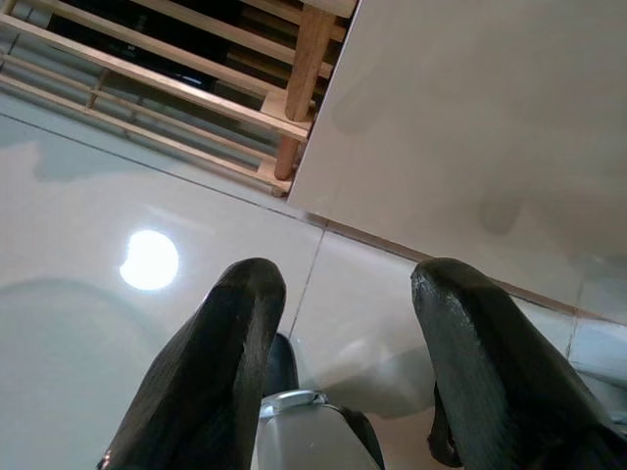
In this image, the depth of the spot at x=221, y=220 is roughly 26.5 in.
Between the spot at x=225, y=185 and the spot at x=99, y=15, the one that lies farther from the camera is the spot at x=225, y=185.
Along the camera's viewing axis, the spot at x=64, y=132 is 25.8 in out.
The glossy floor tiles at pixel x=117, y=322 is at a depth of 24.9 in.
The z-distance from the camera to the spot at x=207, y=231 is 26.3 in.
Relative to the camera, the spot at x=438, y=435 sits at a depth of 25.5 in.
